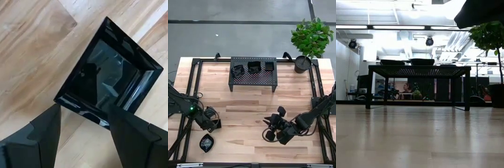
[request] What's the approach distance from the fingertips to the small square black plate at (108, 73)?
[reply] Roughly 13 millimeters.
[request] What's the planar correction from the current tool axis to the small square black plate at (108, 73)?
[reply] Go 16 millimeters to the right and 25 millimeters up.
